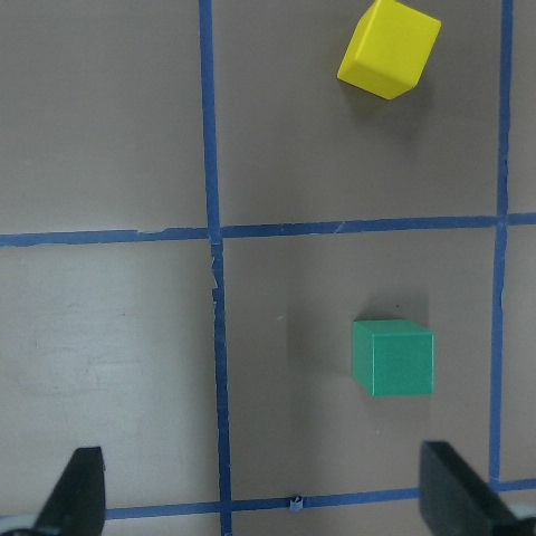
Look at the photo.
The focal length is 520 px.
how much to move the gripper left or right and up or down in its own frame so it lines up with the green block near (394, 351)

To center the green block near (394, 351) on the tool axis, the gripper moves 11.9 cm right and 2.9 cm down.

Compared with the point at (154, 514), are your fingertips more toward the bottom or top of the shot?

The fingertips are nearer the top of the shot than the point at (154, 514).

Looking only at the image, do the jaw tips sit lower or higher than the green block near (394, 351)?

The jaw tips are lower in the image.

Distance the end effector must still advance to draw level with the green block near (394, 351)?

Along the tool axis, the green block near (394, 351) sits beyond the tool tip by 22.7 cm.

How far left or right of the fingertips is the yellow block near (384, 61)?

The off-center distance of the yellow block near (384, 61) from the gripper centerline is 10.4 cm right.

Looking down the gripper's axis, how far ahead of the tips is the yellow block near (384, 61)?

The forward distance from the fingertips along the tool axis to the yellow block near (384, 61) is 22.9 cm.

